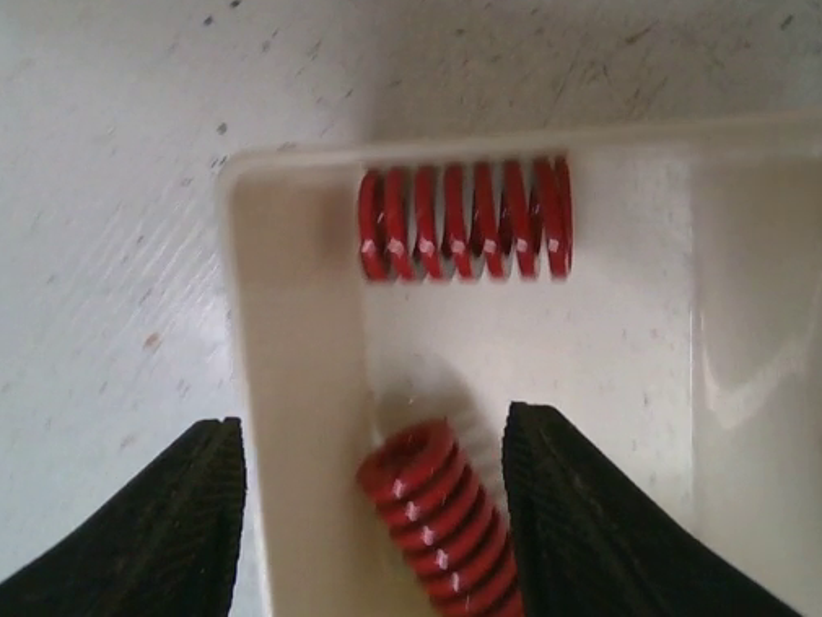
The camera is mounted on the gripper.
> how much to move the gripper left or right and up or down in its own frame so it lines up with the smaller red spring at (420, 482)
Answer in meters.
0.015 m to the right and 0.061 m down
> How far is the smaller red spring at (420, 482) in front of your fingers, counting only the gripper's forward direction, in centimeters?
4.6 cm
